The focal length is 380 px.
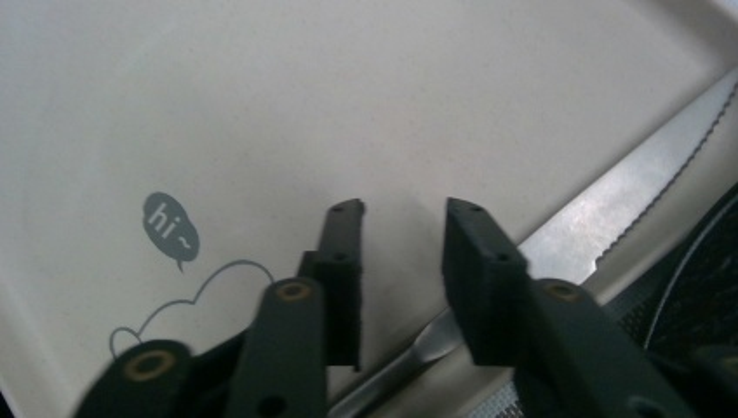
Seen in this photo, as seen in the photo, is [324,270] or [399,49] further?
[399,49]

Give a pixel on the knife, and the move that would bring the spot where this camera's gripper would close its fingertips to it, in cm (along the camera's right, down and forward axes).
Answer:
[610,208], offset (6.9, -0.7, 0.8)

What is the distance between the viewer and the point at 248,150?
145 mm

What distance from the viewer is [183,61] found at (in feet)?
0.502

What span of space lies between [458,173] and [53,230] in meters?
0.168

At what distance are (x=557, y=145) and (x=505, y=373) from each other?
0.243 ft

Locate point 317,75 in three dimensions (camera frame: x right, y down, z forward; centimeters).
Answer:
(-1.9, -5.0, 14.2)

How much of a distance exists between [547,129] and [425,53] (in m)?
0.050

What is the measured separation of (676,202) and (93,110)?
220 millimetres

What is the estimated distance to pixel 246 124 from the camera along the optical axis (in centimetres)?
14.6

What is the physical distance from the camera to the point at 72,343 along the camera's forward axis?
152mm

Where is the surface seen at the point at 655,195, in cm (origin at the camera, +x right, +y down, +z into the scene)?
(9.0, -0.4, 11.8)

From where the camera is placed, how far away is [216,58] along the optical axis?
150 millimetres

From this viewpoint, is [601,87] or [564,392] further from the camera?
[601,87]

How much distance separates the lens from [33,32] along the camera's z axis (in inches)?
6.60

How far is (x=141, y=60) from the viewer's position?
0.157 meters

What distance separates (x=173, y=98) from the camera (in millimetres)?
153

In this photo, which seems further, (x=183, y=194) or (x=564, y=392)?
(x=183, y=194)
